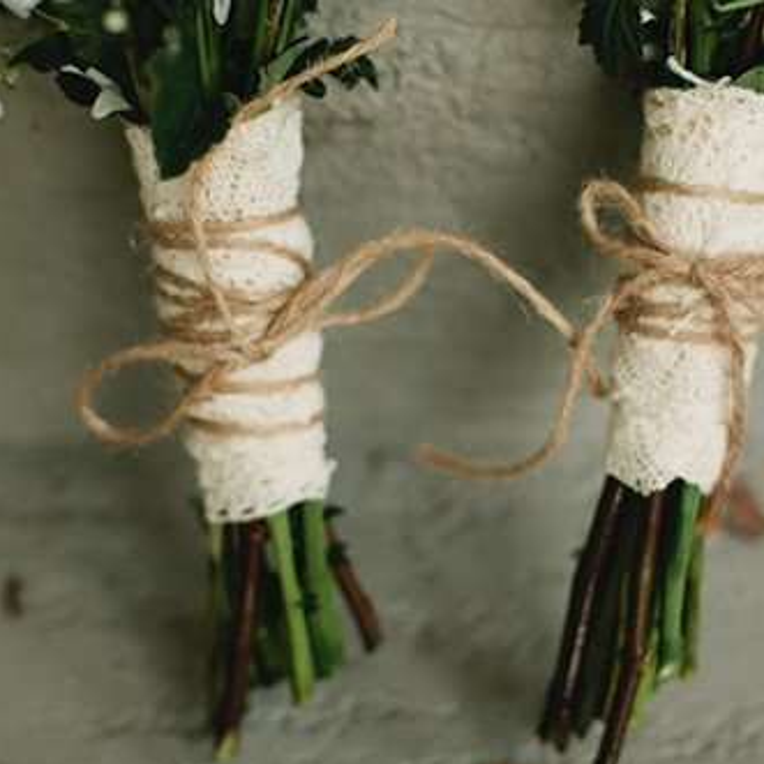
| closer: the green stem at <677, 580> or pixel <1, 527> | green stem at <677, 580> |
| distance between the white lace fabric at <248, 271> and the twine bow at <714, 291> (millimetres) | 108 |
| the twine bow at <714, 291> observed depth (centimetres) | 39.3 |
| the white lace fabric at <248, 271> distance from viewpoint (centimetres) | 39.4 |
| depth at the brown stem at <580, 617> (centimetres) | 42.7 |
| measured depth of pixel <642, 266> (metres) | 0.399 |
